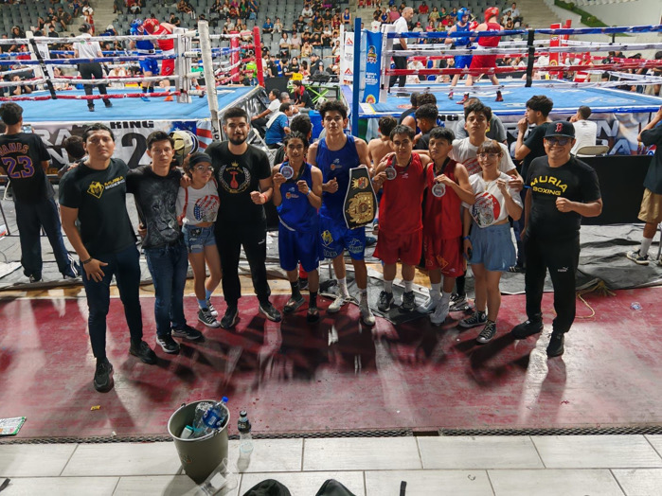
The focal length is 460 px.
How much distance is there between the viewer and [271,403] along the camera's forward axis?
10.4 feet

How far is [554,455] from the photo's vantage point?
270 cm

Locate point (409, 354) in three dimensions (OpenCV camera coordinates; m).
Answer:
(0.63, 0.85, 3.65)

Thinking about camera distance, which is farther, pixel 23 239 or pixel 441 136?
pixel 23 239

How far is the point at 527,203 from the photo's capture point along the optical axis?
3611mm

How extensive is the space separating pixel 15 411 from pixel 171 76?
5414 millimetres

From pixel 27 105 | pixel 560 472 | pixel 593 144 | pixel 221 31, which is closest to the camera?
pixel 560 472

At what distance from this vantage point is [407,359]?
3.60 m

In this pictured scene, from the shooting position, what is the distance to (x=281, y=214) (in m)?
3.82

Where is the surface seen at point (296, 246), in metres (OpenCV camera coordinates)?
(-0.29, -0.01, 3.93)

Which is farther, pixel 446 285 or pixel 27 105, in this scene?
pixel 27 105

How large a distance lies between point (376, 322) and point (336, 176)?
4.41 ft

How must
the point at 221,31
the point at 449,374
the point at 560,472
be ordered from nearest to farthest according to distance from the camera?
1. the point at 560,472
2. the point at 449,374
3. the point at 221,31

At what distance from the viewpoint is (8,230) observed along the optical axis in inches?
237

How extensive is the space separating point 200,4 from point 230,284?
2103 cm

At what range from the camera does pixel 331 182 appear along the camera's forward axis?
359 centimetres

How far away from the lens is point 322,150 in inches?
152

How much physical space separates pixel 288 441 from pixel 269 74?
561 inches

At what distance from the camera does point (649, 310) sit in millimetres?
4124

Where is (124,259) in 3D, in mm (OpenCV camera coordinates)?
(-1474, 84, 3262)

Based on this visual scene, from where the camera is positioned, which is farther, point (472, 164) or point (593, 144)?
point (593, 144)

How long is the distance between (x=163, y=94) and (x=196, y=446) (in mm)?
6243

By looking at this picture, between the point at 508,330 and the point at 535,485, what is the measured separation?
5.11 ft
